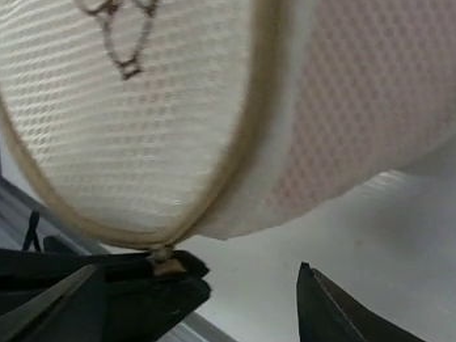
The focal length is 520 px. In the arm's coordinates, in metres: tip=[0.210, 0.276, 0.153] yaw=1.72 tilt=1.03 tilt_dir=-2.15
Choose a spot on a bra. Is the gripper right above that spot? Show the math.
Bra: pixel (404, 47)
Going straight down, the gripper lands at: (444, 204)
Error right in the picture ≈ 0.026 m (measured in the arm's xy plane; from this camera angle, the point appears left of the landing spot)
Error up in the picture ≈ 0.064 m
Picture right, in the arm's axes = (cos(yaw), sin(yaw)) = (cos(1.72), sin(1.72)) = (-0.149, 0.989)
Picture up, in the arm's axes = (-sin(yaw), cos(yaw)) = (-0.989, -0.149)
Move = error right × picture right + error up × picture up = 0.026 × (-0.149, 0.989) + 0.064 × (-0.989, -0.149) = (-0.067, 0.016) m
Target = tip + move = (0.210, 0.276) + (-0.067, 0.016) = (0.143, 0.292) m
Length of the move = √((-0.067)² + 0.016²) = 0.069 m
Lined up (within 0.02 m)? 0.069 ≥ 0.02, so no
